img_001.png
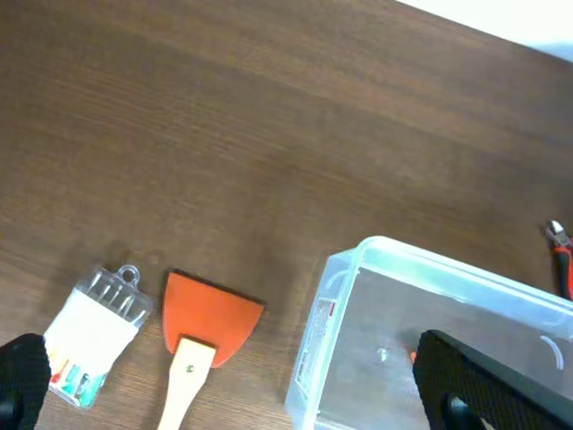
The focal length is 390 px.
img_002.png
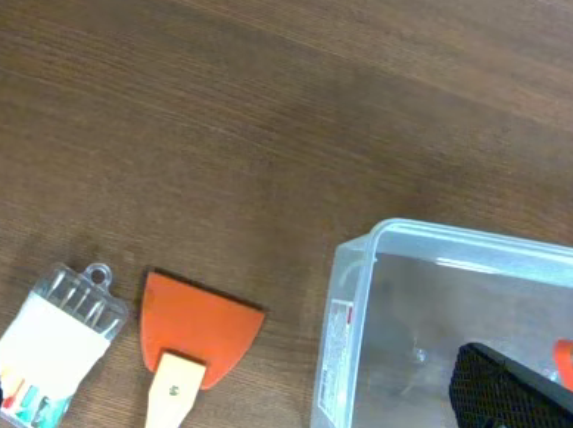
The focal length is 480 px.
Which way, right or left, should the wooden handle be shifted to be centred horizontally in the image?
Right.
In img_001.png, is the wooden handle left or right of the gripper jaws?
Left.
